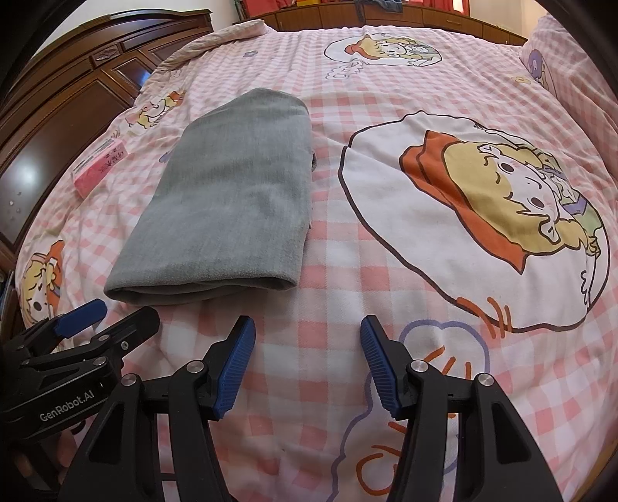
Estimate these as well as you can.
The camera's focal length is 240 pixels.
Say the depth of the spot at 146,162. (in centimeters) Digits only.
31
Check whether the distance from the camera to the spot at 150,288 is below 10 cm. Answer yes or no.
No.
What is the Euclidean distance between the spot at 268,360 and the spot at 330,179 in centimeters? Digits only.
14
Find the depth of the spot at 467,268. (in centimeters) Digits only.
13
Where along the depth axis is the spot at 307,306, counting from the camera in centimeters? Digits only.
14
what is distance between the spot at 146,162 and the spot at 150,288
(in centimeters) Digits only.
30
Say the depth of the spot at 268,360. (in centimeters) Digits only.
13
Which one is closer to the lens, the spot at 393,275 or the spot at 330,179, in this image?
spot at 393,275
